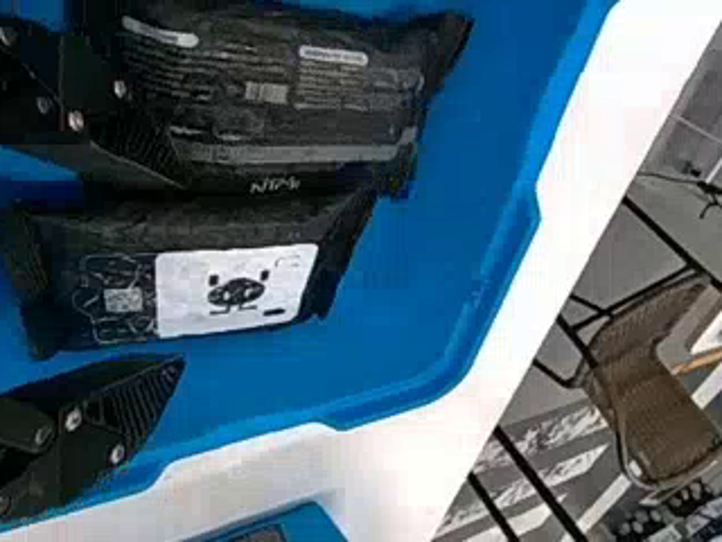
Prompt: Checking: how far is point (x=666, y=35) from my camera right now? Give it in centimetres. Roughly is fine. Return JSON.
Response: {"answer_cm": 29}

Prompt: Length of the straight line joining point (x=502, y=335) and point (x=666, y=35)? Give it in centimetres. Roughly is fine. Return JSON.
Response: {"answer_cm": 24}

Prompt: What's the depth of point (x=441, y=403) in this frame? Give it in centimetres. Roughly is fine. Return JSON.
Response: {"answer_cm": 45}

Prompt: What distance separates point (x=632, y=439) from point (x=181, y=247)? Give it in centimetres. Roughly is fine. Return JSON.
Response: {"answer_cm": 176}

Prompt: Going by depth from the camera, is point (x=502, y=335) the nearer one relative to point (x=705, y=389)? Return JSON.
Response: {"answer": true}

Prompt: What distance separates point (x=181, y=247) from the camera? Give it in centimetres. Roughly is fine. Return JSON.
Response: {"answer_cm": 19}

Prompt: How much distance lies between point (x=441, y=403) and point (x=705, y=389), point to point? Give it in centimetres. Roughly is fine. Return JSON.
Response: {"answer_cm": 455}

